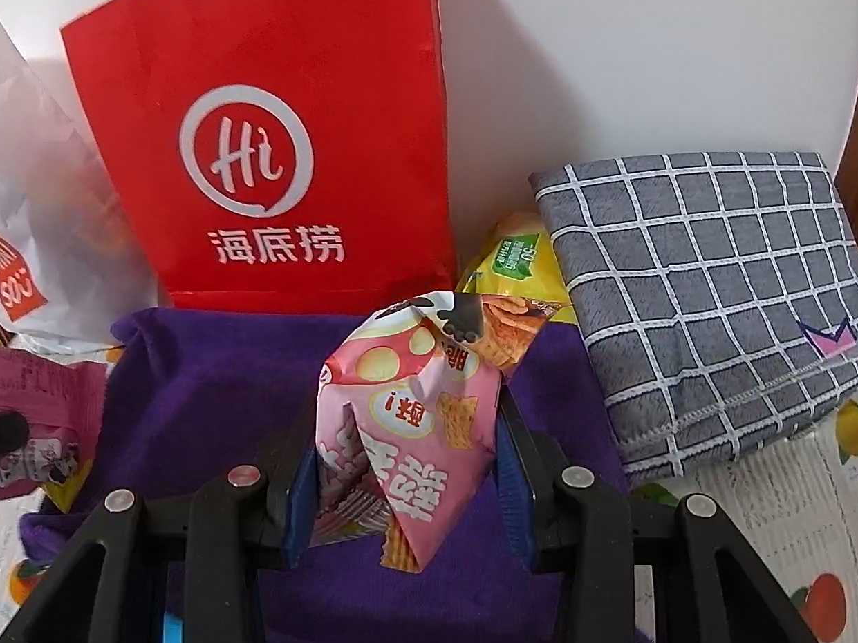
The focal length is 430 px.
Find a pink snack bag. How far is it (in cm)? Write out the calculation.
Location: (408, 396)
Edges: (321, 371), (494, 449)
Span in the image = √((494 - 321)² + (449 - 371)²) = 190 px
Real span ≈ 4.4 cm
Depth = focal length · real span / span in the image = 430 · 4.4 / 190 = 10.0 cm
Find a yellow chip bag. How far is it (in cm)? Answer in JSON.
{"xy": [519, 264], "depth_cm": 28.8}
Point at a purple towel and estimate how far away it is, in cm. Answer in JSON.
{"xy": [196, 389], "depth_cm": 28.3}
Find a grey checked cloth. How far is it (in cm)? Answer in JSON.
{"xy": [715, 274], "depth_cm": 25.6}
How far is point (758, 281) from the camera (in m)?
0.251
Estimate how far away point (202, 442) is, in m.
0.249
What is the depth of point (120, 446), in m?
0.238
